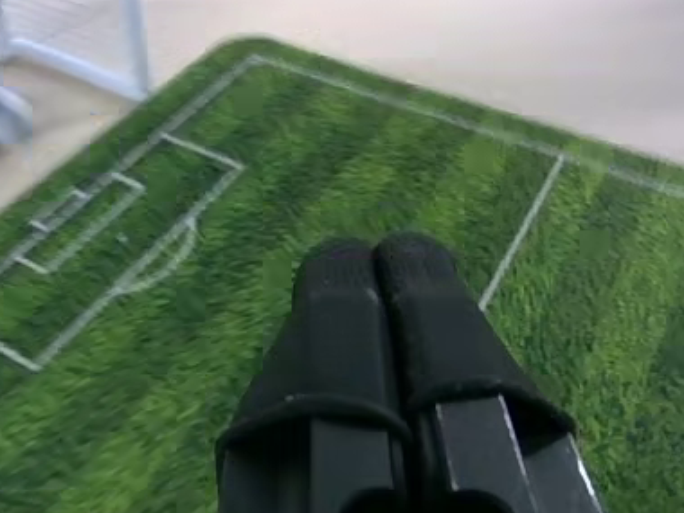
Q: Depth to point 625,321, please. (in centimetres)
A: 16.2
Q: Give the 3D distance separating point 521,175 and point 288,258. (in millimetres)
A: 71
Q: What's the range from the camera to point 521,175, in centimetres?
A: 20.0
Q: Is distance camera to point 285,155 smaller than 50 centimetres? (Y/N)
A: Y
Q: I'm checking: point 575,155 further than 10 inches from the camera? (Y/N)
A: N
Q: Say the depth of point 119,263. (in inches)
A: 7.0
